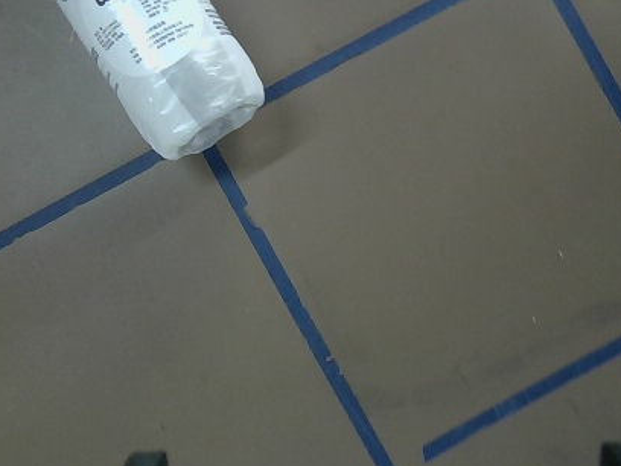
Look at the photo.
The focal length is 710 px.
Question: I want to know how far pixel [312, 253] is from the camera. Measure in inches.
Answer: about 17.4 inches

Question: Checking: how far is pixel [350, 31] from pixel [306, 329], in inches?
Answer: about 7.4 inches

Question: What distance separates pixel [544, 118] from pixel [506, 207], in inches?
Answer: about 2.4 inches

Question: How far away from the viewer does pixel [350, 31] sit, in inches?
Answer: about 17.3 inches

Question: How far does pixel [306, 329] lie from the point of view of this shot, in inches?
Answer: about 17.4 inches

